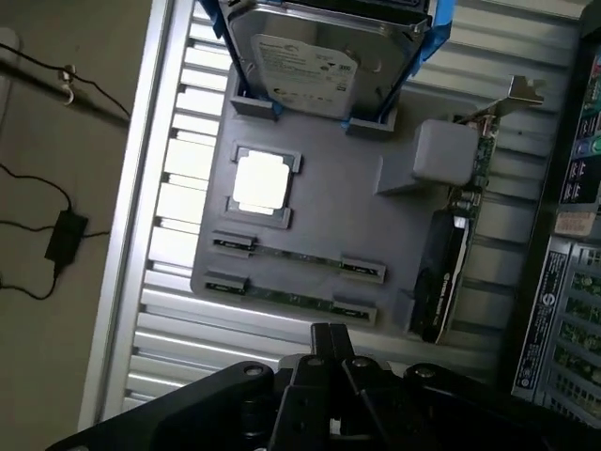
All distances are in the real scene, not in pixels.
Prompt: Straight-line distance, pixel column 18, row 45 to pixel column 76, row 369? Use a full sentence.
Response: The distance separating pixel column 18, row 45 and pixel column 76, row 369 is roughly 42 inches.

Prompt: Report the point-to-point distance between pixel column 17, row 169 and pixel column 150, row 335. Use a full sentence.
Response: The 3D distance between pixel column 17, row 169 and pixel column 150, row 335 comes to 46 inches.

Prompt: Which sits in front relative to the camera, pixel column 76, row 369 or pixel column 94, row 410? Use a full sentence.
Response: When pixel column 76, row 369 and pixel column 94, row 410 are compared by distance to the camera, the closer is pixel column 94, row 410.

